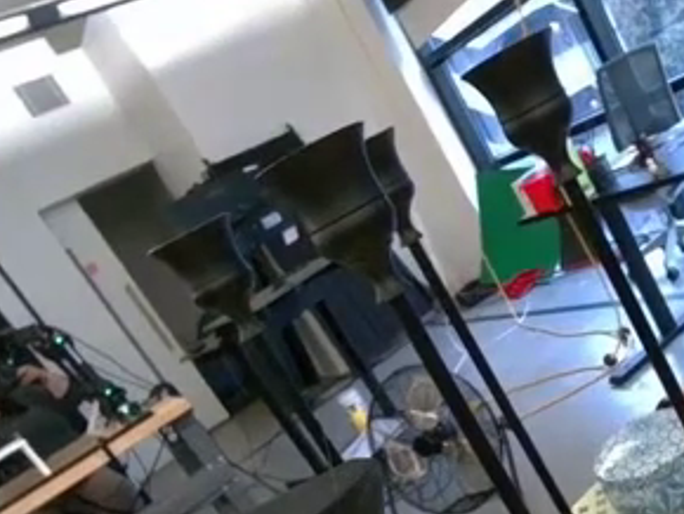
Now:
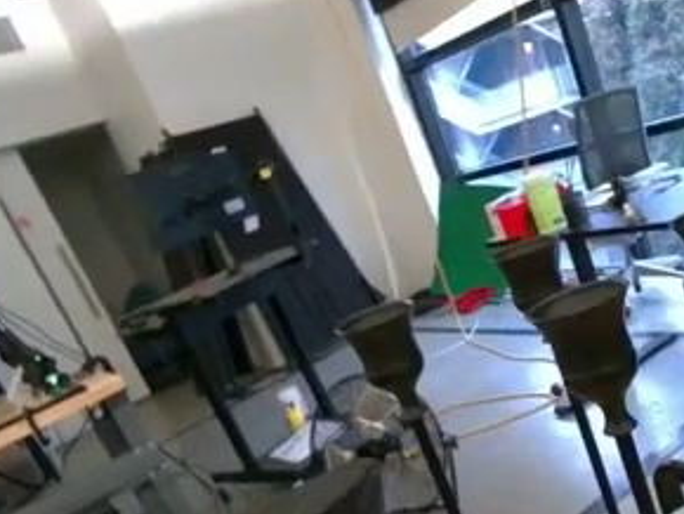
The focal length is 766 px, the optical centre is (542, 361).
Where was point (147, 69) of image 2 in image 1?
[181, 104]
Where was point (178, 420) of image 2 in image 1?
[254, 437]
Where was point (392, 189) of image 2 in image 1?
[430, 186]
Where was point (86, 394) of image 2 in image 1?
[154, 419]
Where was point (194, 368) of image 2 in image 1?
[257, 384]
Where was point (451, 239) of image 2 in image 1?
[492, 226]
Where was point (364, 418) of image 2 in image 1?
[417, 410]
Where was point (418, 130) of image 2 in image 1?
[448, 124]
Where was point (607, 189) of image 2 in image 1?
[632, 150]
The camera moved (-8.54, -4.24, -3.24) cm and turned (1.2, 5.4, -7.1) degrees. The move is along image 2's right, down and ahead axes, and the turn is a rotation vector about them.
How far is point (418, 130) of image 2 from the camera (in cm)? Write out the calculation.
Match in image 1: (448, 124)
Lens distortion: small
Corrected for the turn = (448, 124) rotated by (-1.2, -5.4, 7.1) degrees = (404, 124)
Disparity in x = 404 - 418 = -14 px
Pixels from centre = 404 - 542 = -138 px
Depth = (focal length * move right - pixels from centre * move ahead) / disparity = (766 * (-8.54) - (-138) * (-3.24)) / (-14) = (-6541.64 - 447.12) / (-14) = -6988.76 / (-14) = 499.2 cm
